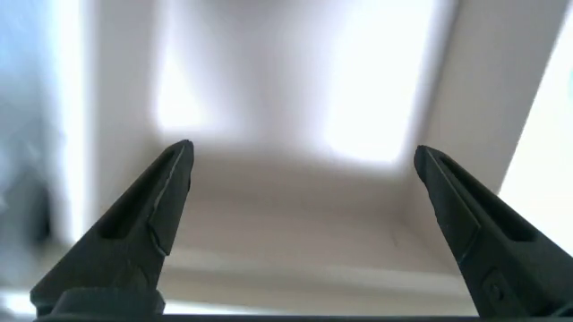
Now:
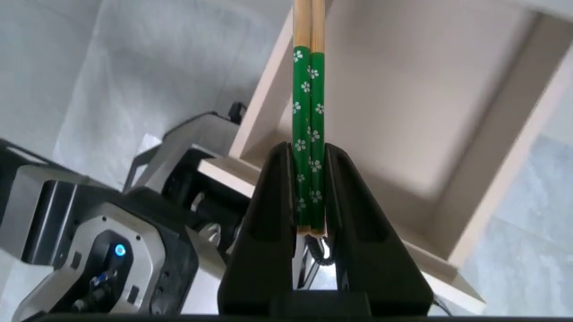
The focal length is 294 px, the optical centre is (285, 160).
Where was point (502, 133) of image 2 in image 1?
[488, 65]
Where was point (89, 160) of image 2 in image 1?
out of view
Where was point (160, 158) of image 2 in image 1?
out of view
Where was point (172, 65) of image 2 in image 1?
out of view
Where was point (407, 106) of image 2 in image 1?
[336, 52]
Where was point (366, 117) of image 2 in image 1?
[282, 84]
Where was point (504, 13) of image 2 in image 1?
out of view
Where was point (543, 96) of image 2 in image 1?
out of view
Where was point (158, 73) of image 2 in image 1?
out of view
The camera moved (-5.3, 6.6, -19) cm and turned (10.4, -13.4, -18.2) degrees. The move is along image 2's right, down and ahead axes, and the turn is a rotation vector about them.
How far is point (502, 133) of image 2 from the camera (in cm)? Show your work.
Match in image 1: (488, 65)
Lens distortion: small
With the camera's turn undone = (488, 65) rotated by (-10.4, 13.4, 18.2) degrees = (620, 199)
Shift in x = 620 − 502 = 118 px
Pixels from centre = 620 − 285 = 335 px
Depth = (focal length × move right − pixels from centre × move ahead) / shift = (294 × (-5.3) − 335 × (-19)) / 118 = (-1558.2 − (-6365)) / 118 = 4806.8 / 118 = 40.7 cm
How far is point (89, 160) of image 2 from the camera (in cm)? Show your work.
Match in image 1: out of view, so can't triangulate
Estimated depth ≈ 112.0 cm
